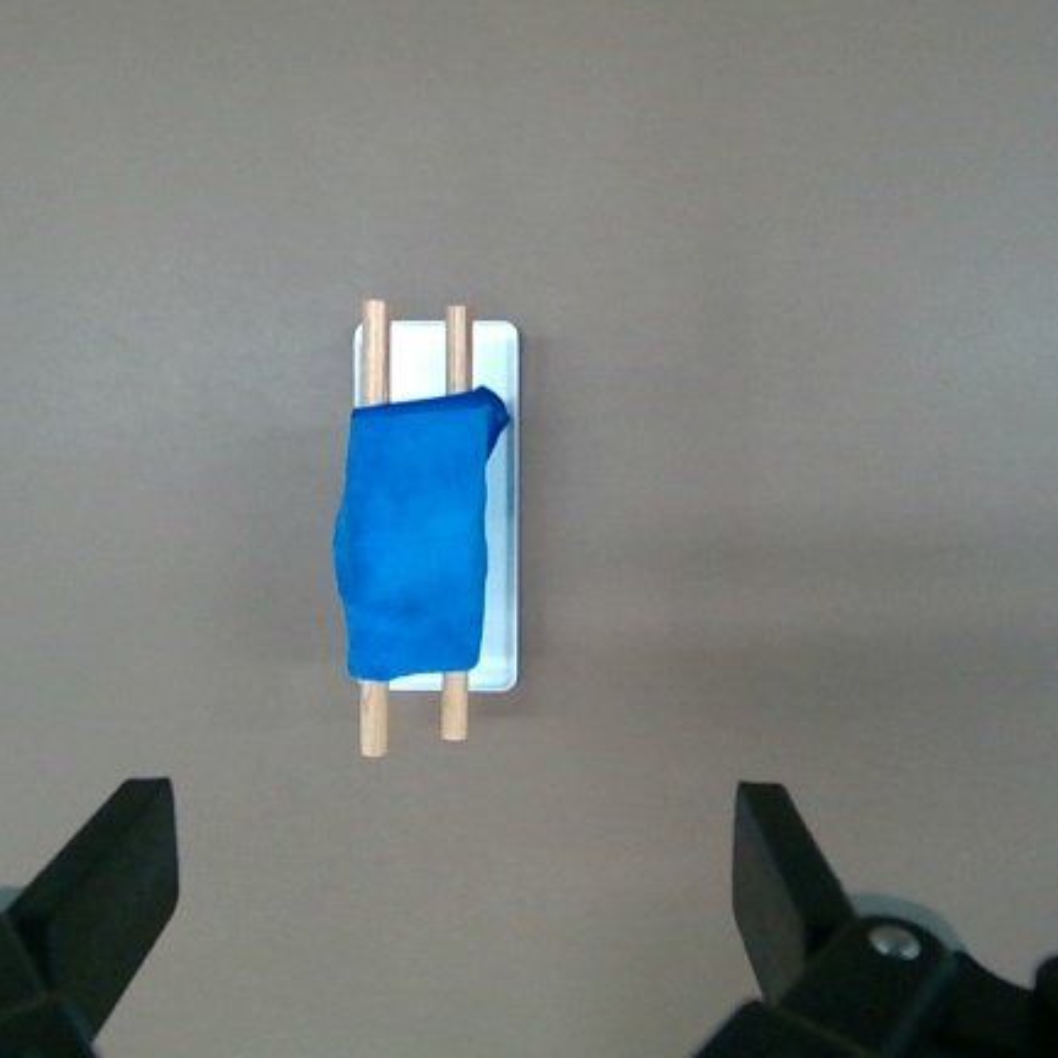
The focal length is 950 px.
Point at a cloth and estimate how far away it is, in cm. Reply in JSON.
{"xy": [412, 513], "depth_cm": 48.3}
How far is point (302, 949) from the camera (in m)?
0.646
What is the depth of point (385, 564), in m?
0.485
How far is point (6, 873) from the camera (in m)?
0.649
